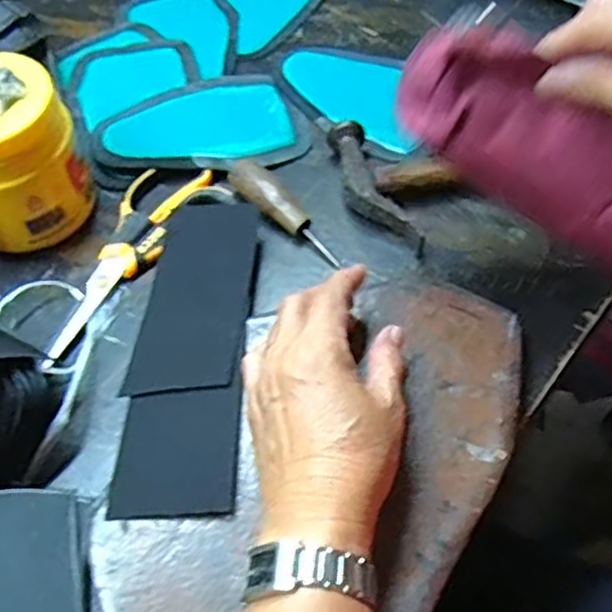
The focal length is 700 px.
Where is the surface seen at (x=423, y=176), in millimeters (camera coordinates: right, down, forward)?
(81, -89, 484)

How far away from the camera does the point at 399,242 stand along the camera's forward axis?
48.0 cm

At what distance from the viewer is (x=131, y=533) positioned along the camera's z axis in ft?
1.148

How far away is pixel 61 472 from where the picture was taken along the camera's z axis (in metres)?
0.391

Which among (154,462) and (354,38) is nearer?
(154,462)

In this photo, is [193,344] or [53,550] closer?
[53,550]

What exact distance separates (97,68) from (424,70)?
0.324 metres

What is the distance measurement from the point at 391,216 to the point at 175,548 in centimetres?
25.3

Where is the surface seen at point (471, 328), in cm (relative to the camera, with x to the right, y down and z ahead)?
(9.8, 1.4, 41.5)

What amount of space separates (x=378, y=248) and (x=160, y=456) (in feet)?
0.671

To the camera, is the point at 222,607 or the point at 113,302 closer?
the point at 222,607

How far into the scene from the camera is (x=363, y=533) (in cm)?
30.8

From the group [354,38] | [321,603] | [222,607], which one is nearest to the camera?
[321,603]

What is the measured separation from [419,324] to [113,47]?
37.3 centimetres

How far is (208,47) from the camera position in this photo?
1.966ft

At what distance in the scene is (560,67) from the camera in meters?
0.359

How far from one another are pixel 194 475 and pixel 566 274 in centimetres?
26.9

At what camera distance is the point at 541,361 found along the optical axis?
0.422 meters

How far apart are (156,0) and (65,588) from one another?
51.9cm

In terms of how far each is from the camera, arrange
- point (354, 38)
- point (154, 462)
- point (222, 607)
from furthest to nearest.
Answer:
point (354, 38) → point (154, 462) → point (222, 607)

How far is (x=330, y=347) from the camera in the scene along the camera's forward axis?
0.342 m

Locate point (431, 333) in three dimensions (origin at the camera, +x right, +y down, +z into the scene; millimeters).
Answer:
(75, 16, 415)

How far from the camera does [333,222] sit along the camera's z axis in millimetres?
492
